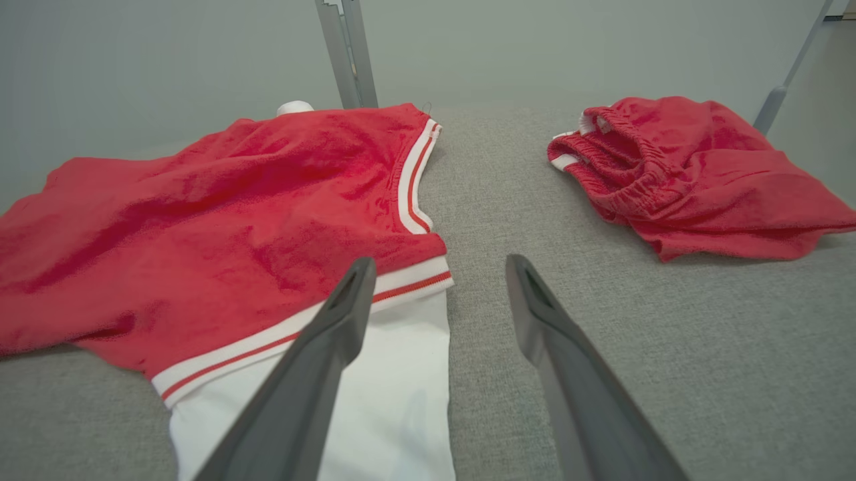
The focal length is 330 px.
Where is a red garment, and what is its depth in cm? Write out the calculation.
Position in the image: (685, 178)
Opposite edges: (597, 107), (784, 258)
Apparent size = √((784 − 597)² + (258 − 107)²) = 240 px
Real size ≈ 15.3 cm
Distance from the camera = focal length × real size ÷ apparent size = 330 × 15.3 ÷ 240 = 21.0 cm
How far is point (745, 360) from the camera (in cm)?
15.9
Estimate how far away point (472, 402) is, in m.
0.15
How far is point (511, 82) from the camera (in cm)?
70.6
